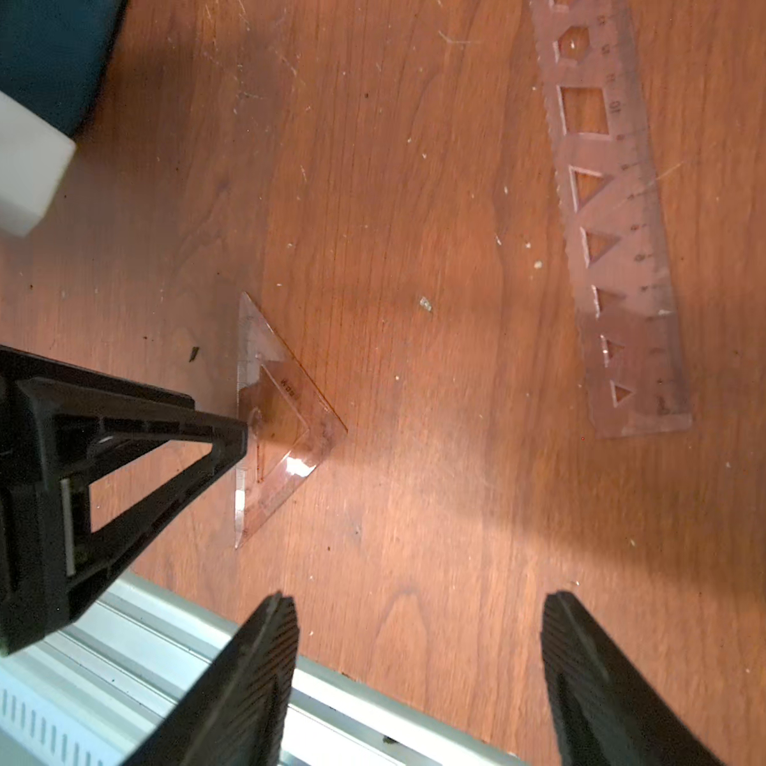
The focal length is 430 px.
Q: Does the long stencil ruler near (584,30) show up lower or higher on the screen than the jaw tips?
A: higher
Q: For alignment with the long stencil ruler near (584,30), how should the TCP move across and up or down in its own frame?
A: right 5.5 cm, then up 12.3 cm
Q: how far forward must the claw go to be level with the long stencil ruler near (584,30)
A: 12.7 cm
